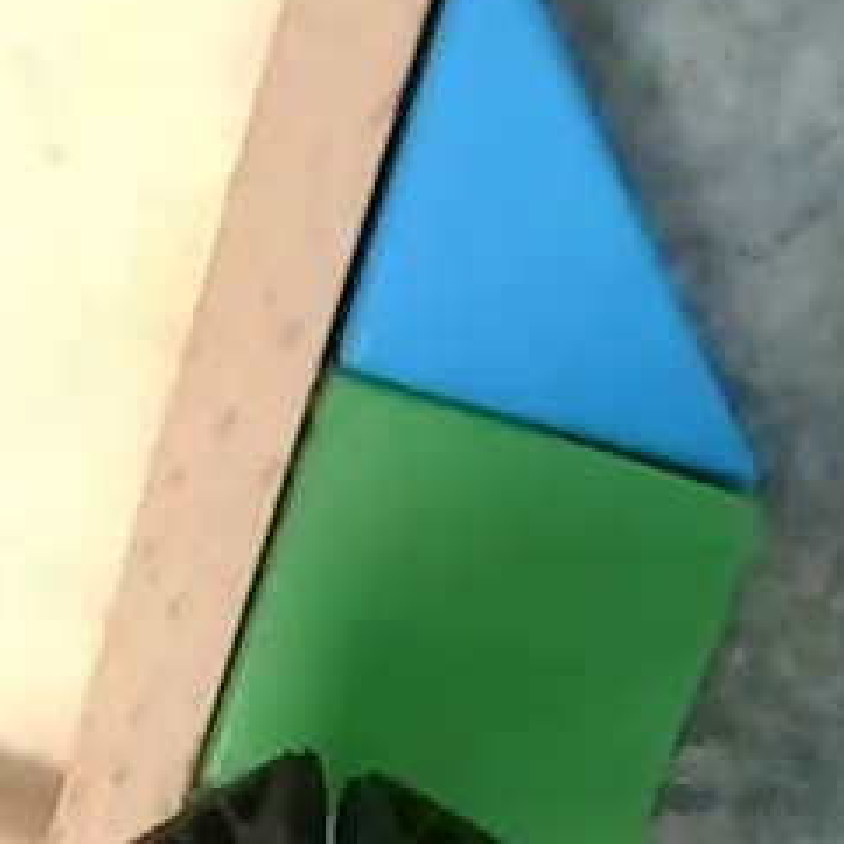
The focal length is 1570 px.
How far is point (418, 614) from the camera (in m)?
0.124
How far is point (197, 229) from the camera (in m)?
0.122
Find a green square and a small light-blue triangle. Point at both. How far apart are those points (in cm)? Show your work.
Green square: at (488, 618), depth ≈ 12.4 cm
Small light-blue triangle: at (523, 215), depth ≈ 11.6 cm
Offset in the image plane ≈ 3.0 cm
Depth offset = 12.4 - 11.6 = 0.8 cm
Distance = √(offset in the image plane² + depth offset²) = √(3.0² + 0.8²) = 3.1 cm
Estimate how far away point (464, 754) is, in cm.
12.7
